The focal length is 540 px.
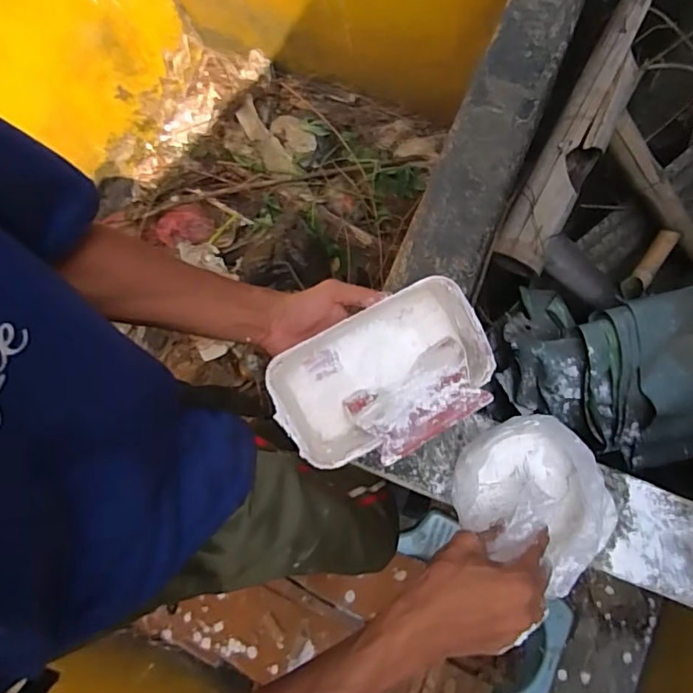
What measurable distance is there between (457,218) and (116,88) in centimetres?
116.3

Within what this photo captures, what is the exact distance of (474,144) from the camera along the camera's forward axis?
1.986 feet

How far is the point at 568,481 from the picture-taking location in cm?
52.5

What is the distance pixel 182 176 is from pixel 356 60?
1.823ft

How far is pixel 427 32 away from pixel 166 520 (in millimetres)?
1120

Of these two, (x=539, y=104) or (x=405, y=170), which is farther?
(x=405, y=170)

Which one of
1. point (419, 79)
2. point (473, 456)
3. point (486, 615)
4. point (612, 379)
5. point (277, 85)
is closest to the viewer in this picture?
point (486, 615)

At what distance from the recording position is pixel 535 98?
0.61 metres

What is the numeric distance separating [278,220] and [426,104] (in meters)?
0.50

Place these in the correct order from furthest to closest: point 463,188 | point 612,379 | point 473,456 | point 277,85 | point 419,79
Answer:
point 277,85 → point 419,79 → point 612,379 → point 463,188 → point 473,456

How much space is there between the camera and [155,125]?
5.112ft

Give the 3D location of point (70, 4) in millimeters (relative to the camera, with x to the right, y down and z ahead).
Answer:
(-570, -723, 1189)

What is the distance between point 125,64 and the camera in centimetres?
138.8

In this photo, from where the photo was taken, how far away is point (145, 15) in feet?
4.49

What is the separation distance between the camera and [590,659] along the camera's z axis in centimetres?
114.1

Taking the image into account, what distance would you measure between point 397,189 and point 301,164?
0.26 meters

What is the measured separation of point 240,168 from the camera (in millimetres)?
1451

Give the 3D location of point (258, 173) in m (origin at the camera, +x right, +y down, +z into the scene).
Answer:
(-0.219, -0.452, 1.421)

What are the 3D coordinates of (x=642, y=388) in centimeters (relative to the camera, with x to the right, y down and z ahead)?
(44.0, 6.0, 75.8)

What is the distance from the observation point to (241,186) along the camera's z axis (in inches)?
56.22

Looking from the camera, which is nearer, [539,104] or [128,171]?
[539,104]

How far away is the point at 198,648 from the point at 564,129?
1.31m
